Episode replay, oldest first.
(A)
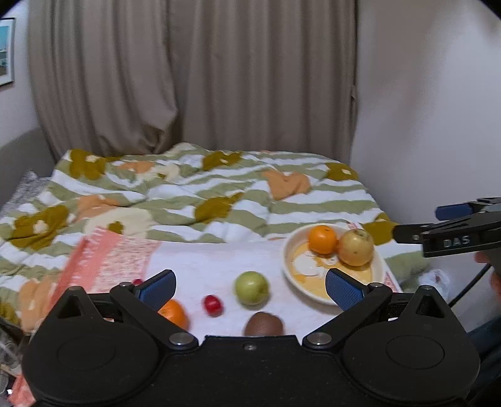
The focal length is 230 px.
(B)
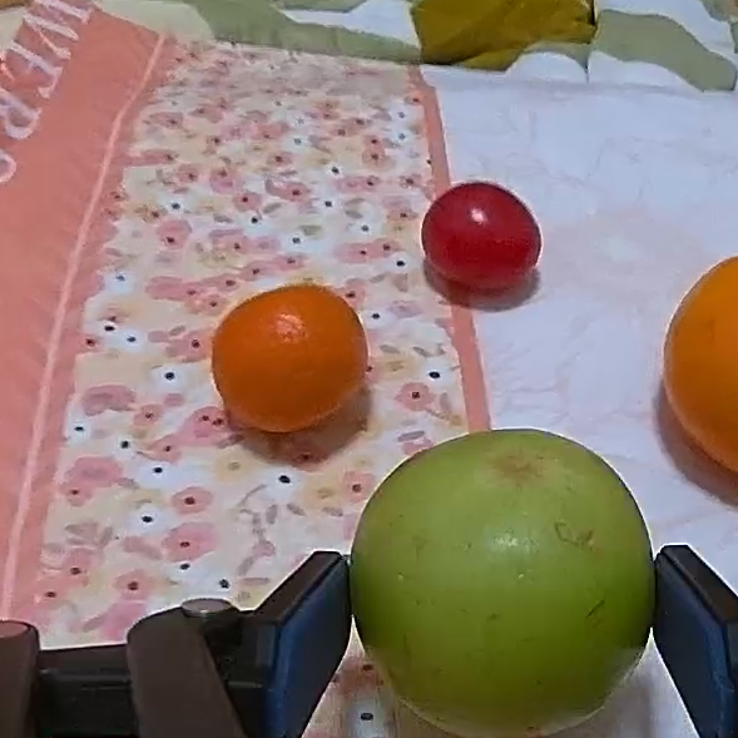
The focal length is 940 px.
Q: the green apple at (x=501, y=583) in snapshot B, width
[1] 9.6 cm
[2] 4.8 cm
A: [2] 4.8 cm
